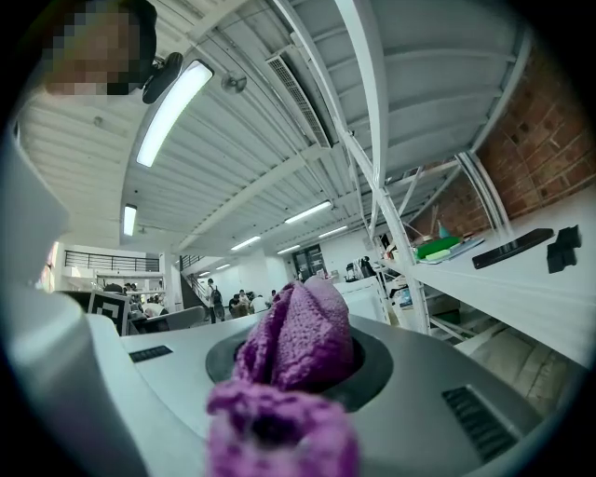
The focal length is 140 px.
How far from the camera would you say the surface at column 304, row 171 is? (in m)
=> Depth: 2.50 m.
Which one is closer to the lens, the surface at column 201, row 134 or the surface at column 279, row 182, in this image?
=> It's the surface at column 201, row 134.
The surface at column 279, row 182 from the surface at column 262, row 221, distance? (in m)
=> About 1.70 m apart.
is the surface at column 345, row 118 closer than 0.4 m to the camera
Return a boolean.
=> False
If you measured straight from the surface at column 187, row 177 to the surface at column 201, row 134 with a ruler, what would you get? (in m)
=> Looks like 0.84 m.
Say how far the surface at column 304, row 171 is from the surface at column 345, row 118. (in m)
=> I get 1.98 m.
